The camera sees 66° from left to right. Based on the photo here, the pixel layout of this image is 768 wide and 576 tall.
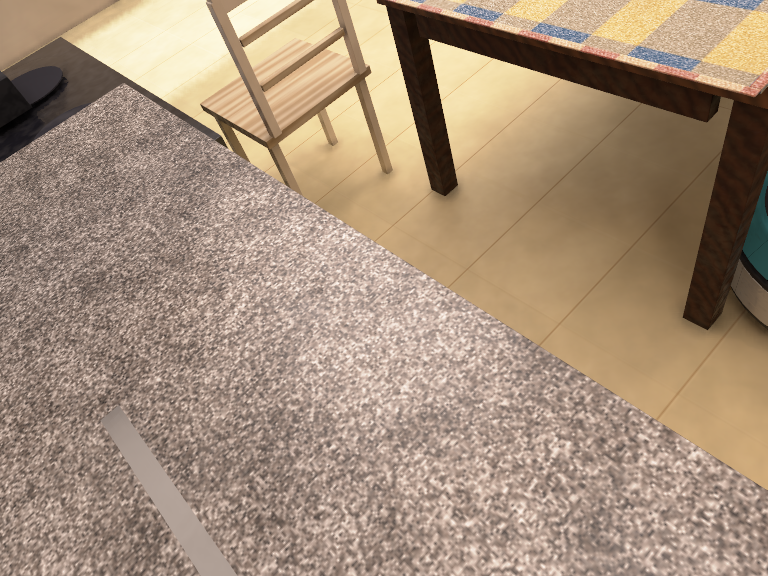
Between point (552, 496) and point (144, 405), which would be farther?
point (144, 405)

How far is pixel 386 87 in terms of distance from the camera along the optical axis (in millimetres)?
2643

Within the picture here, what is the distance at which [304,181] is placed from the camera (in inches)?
93.28

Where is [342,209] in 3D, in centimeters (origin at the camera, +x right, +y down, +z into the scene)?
(-15.5, -29.2, 220.9)

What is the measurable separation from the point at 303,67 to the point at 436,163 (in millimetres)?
561

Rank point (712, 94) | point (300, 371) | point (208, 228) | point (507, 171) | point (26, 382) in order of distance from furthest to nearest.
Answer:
point (507, 171) → point (712, 94) → point (208, 228) → point (26, 382) → point (300, 371)

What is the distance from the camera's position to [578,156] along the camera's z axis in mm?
2075

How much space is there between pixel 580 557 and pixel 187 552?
0.367 meters

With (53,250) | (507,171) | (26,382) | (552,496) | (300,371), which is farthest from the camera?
(507,171)

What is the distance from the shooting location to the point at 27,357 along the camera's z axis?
0.806 meters

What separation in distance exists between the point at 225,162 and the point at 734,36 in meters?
0.935

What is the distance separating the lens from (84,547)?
1.998 feet

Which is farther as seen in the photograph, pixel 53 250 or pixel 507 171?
pixel 507 171

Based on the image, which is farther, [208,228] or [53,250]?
[53,250]

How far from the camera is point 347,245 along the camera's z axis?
31.00 inches

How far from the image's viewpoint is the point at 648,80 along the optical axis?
1187mm

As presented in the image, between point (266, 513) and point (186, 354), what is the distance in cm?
24.6

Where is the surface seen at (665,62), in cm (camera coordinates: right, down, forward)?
(51.1, -40.9, 107.6)

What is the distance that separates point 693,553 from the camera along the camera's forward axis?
0.474 metres

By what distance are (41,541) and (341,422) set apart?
1.117 feet

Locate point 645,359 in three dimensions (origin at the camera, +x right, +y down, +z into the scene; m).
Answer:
(0.683, 0.187, 1.549)

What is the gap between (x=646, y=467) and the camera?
0.523 meters

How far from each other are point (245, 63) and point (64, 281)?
951 mm
